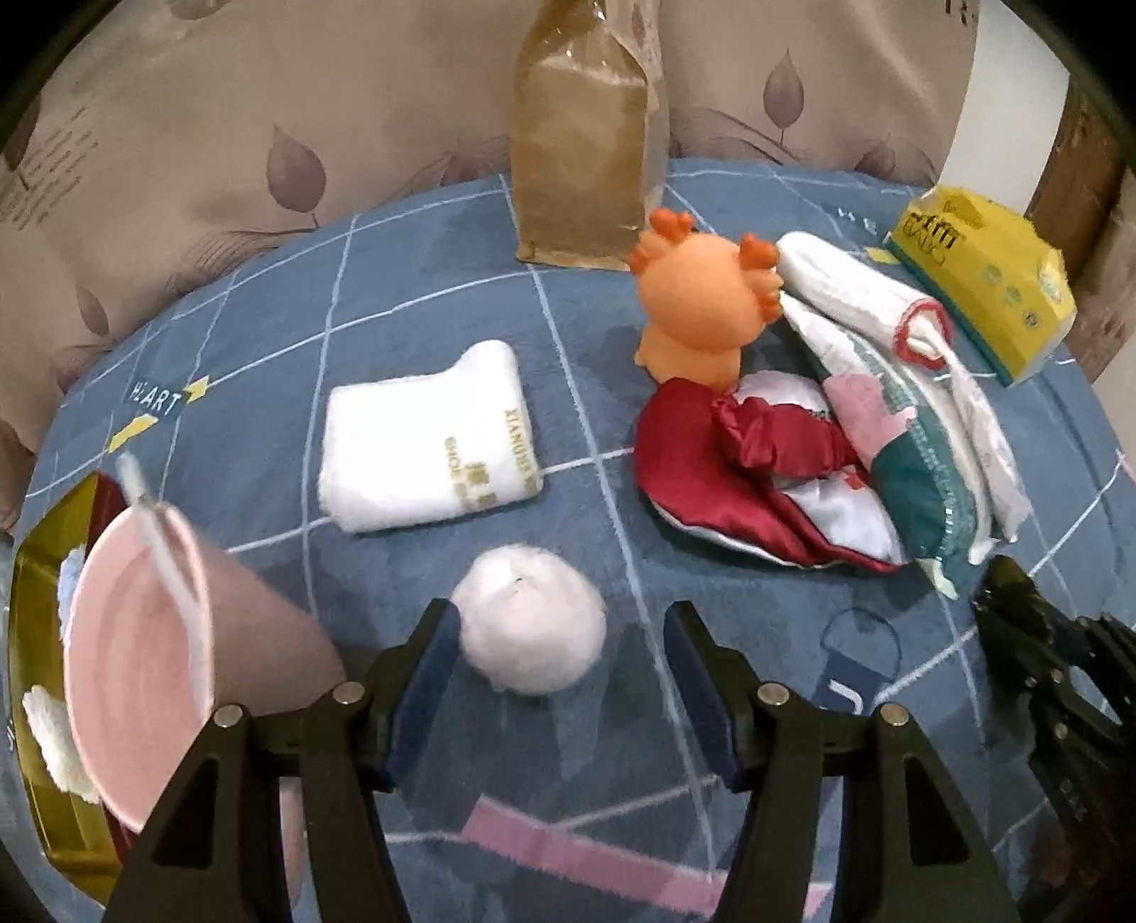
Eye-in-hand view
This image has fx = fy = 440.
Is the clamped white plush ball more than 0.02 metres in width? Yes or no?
yes
